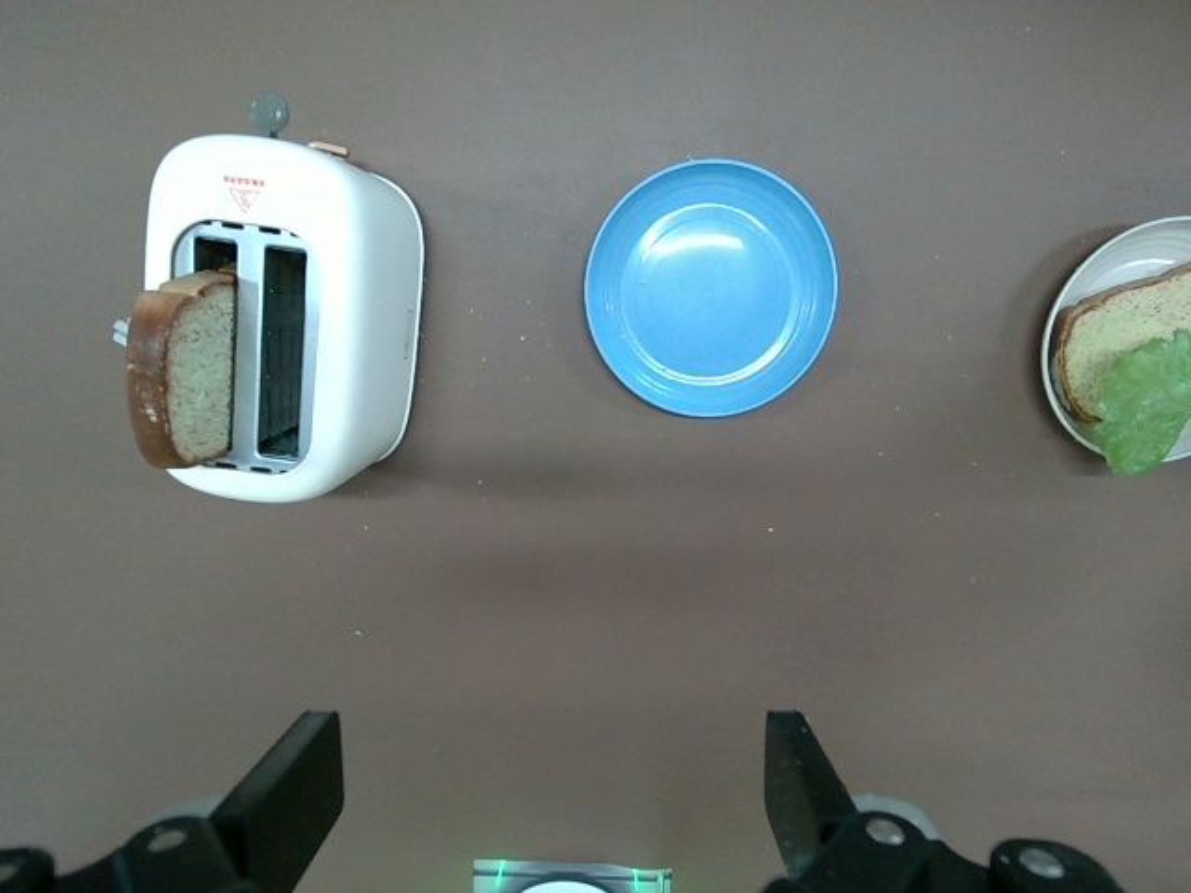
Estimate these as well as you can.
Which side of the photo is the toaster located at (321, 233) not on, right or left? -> right
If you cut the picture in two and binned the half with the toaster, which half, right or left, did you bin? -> left
